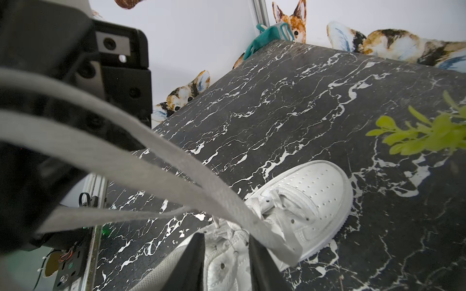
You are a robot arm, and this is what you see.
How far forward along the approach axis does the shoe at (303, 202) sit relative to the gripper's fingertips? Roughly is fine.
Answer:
7 centimetres in the pointing direction.
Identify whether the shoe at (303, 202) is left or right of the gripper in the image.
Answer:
Pretty sure it's right.
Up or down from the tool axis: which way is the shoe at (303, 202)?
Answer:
It's down in the gripper's frame.
